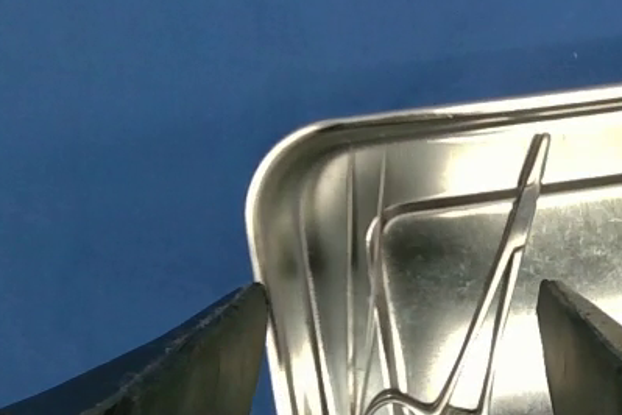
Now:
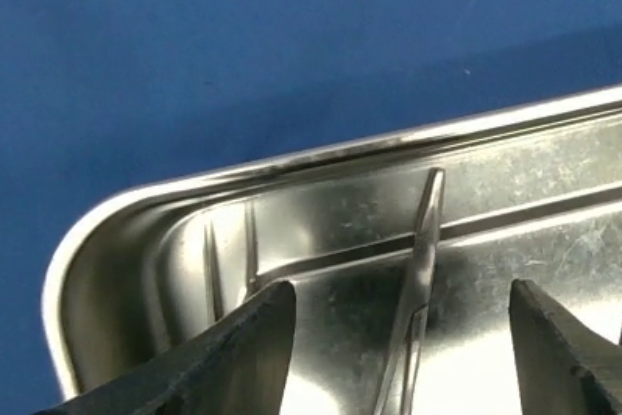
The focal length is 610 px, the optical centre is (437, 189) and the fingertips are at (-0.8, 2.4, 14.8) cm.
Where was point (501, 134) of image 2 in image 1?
[598, 108]
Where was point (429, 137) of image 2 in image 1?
[538, 105]
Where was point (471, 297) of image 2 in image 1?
[560, 244]
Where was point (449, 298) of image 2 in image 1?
[543, 243]
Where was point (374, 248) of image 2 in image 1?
[485, 195]
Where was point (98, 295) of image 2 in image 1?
[273, 211]
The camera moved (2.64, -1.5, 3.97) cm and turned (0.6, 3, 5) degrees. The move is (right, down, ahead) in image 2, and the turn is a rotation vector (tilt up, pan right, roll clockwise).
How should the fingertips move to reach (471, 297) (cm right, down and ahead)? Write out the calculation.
Match in image 1: (560, 244)
Lens distortion: small
With the camera's turn undone = (560, 244) rotated by (-0.6, -3, -5) degrees = (532, 240)
Parallax in x = 532 - 471 = 61 px
Pixels from centre = 532 - 437 = 95 px
Depth = (focal length * move right - pixels from centre * move ahead) / parallax = (610 * 2.64 - 95 * 3.97) / 61 = (1610.4 - 377.15) / 61 = 1233.25 / 61 = 20.2 cm
Right of the camera = (x - centre x) * depth / focal length = (471 - 437) * 20.2 / 610 = 1.1 cm
Down from the camera = (y - centre y) * depth / focal length = (297 - 189) * 20.2 / 610 = 3.6 cm
From the fingertips = (right, down, depth) - fingertips = (1.1, 3.6, 20.2) - (-0.8, 2.4, 14.8) = (1.9, 1.2, 5.4) cm
Between the fingers? no
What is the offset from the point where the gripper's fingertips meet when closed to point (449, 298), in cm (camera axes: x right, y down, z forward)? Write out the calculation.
Match in image 1: (543, 243)
Lens distortion: small
With the camera's turn undone = (543, 243) rotated by (-0.6, -3, -5) degrees = (515, 241)
Parallax in x = 515 - 449 = 66 px
Pixels from centre = 515 - 437 = 78 px
Depth = (focal length * move right - pixels from centre * move ahead) / parallax = (610 * 2.64 - 78 * 3.97) / 66 = (1610.4 - 309.66) / 66 = 1300.74 / 66 = 19.7 cm
Right of the camera = (x - centre x) * depth / focal length = (449 - 437) * 19.7 / 610 = 0.4 cm
Down from the camera = (y - centre y) * depth / focal length = (298 - 189) * 19.7 / 610 = 3.5 cm
From the fingertips = (right, down, depth) - fingertips = (0.4, 3.5, 19.7) - (-0.8, 2.4, 14.8) = (1.2, 1.1, 4.9) cm
Between the fingers? no
